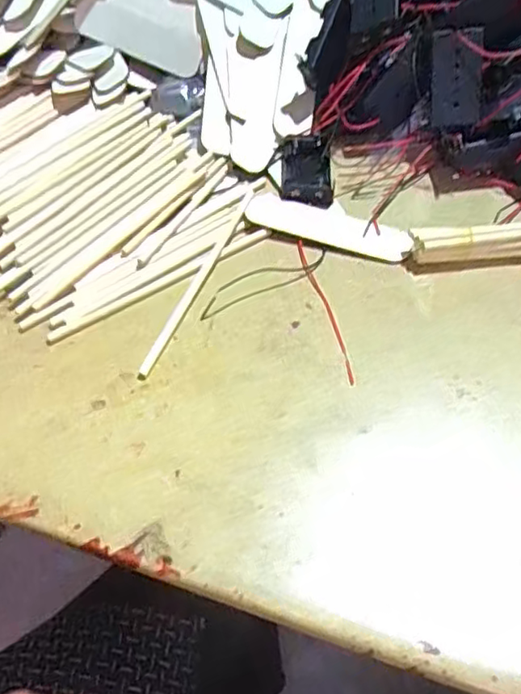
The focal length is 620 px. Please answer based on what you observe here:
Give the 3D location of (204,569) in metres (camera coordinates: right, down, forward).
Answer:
(-0.024, 0.094, 0.260)

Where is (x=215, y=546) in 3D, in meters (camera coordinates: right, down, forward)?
(-0.020, 0.086, 0.266)

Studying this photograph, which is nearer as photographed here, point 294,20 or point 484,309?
point 484,309

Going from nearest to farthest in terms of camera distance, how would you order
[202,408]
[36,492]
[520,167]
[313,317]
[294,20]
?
[36,492] → [202,408] → [313,317] → [520,167] → [294,20]

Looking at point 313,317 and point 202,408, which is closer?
point 202,408

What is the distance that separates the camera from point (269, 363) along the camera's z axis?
1.076 ft

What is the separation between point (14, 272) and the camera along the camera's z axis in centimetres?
36.5

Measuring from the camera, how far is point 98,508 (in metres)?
0.277

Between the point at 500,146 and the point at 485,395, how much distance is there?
0.587 feet

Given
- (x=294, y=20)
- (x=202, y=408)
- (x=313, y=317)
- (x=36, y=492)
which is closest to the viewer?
(x=36, y=492)

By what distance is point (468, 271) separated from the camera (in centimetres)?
36.4

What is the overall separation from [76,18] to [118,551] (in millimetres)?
402

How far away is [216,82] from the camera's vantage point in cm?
44.7

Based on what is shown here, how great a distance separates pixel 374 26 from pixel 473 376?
0.794 feet

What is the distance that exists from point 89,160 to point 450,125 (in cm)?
24.1

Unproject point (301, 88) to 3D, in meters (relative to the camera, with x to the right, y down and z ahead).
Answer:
(0.029, -0.183, 0.435)

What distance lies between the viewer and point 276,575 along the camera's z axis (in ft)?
0.843

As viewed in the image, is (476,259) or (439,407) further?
(476,259)

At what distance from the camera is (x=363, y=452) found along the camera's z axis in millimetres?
292

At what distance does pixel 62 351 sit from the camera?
0.337 meters

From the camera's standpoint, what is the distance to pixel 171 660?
0.432 m

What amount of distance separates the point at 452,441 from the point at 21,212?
0.944 feet

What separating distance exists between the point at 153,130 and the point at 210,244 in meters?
0.114
